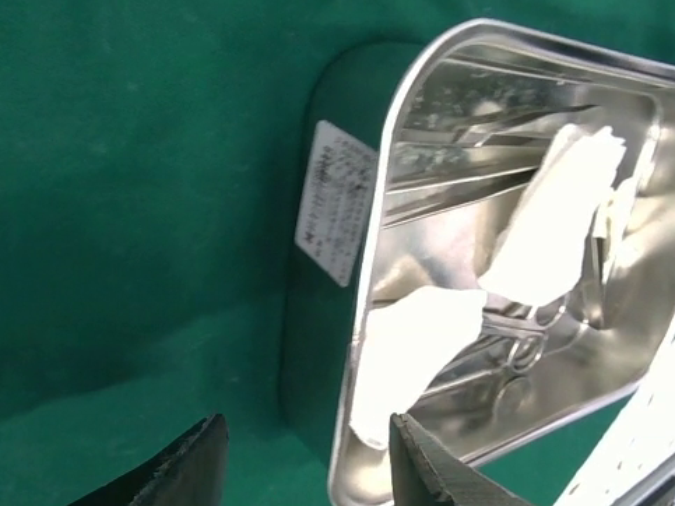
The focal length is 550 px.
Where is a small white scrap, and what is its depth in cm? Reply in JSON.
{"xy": [540, 250], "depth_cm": 23.0}
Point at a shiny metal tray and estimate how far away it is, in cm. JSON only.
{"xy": [461, 115], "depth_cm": 19.7}
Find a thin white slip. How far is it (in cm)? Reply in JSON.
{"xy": [415, 334], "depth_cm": 21.6}
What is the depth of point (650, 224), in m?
0.290
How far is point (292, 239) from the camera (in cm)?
17.5
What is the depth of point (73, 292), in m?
0.141
